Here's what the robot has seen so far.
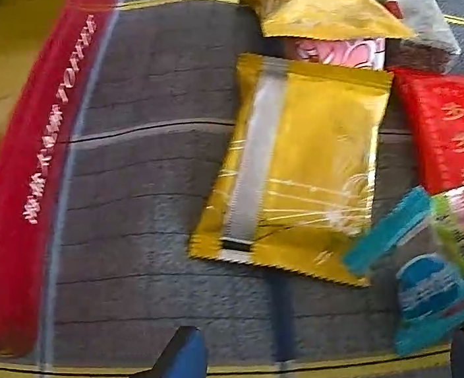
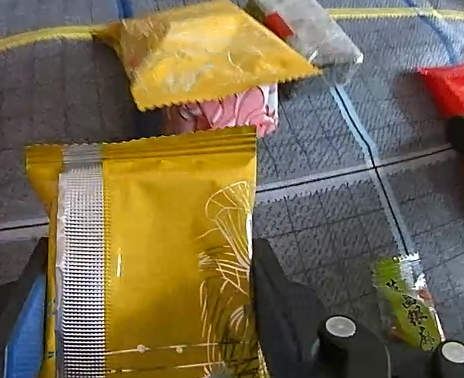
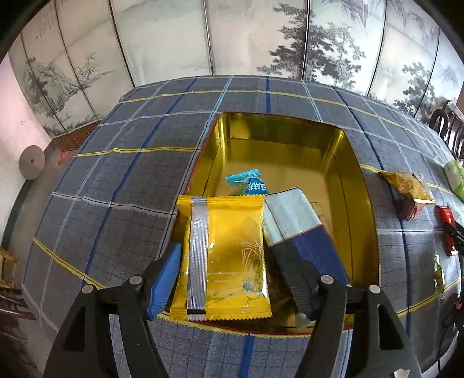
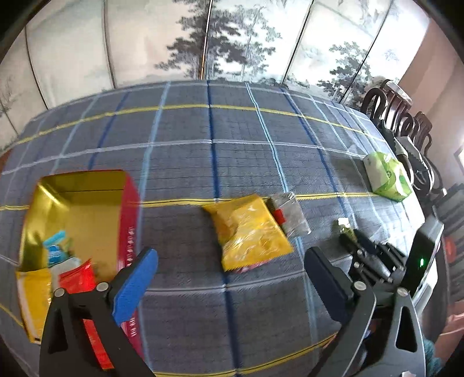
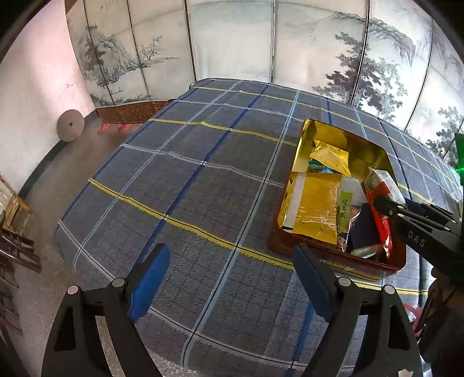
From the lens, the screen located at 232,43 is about twenty-nine inches away.
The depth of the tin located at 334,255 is six inches.
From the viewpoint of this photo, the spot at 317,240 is six inches away.
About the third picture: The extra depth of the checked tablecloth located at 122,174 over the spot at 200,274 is five inches.
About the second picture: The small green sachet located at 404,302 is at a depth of six inches.
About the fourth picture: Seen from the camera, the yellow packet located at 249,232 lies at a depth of seven inches.
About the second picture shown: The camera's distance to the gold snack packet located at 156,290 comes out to four inches.
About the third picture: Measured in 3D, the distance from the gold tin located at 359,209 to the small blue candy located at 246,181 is five inches.
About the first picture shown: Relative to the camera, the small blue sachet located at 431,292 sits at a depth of five inches.
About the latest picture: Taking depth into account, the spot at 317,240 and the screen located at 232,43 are forty-three inches apart.
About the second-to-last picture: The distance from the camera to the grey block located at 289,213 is eight inches.
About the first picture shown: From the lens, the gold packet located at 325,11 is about seven inches away.
